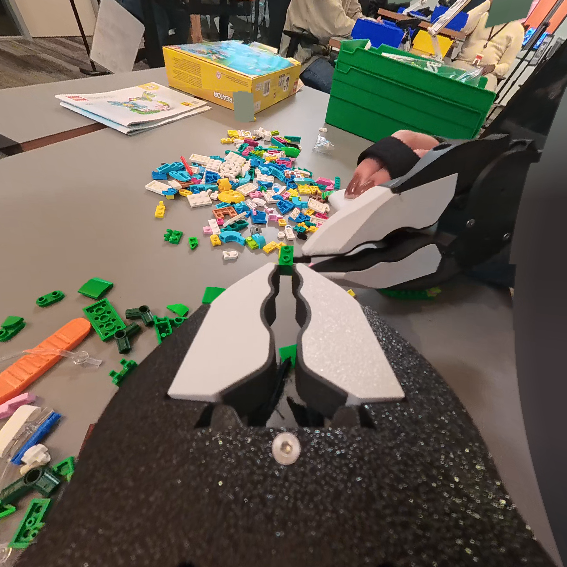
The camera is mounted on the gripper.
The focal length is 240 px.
Question: Is the camera closer to point <439, 227> than to point <313, 80>?
Answer: Yes

Question: At what distance from the camera does point <184, 525> appear, in cm? Write numbers in words.
Answer: Four centimetres

Question: Out of point <233, 314> and point <175, 288>, which one is the farther away?
Answer: Point <175, 288>

Question: What is the distance between the camera and point <337, 382>, in cm? Write numbers in words.
Answer: Seven centimetres

Question: what is distance of point <423, 48> to the camera
Report lengths in cm. Write numbers in words.
Answer: One hundred ninety-four centimetres

Question: Compute the norm of the vector from point <313, 80> to point <439, 227>. Report lengths in cm. Write numbers in words.
Answer: Two hundred nine centimetres

